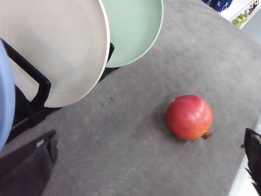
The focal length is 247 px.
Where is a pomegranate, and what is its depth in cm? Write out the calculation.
Position in the image: (189, 117)
Opposite edges: (165, 117), (212, 117)
Size in pixels = 212 − 165 = 47 px
Actual size ≈ 8.3 cm
Distance from the camera = focal length × actual size / size in pixels = 247 × 8.3 / 47 = 43.6 cm
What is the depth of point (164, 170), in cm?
39.5
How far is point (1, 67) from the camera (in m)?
0.208
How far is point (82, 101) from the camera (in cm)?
42.1
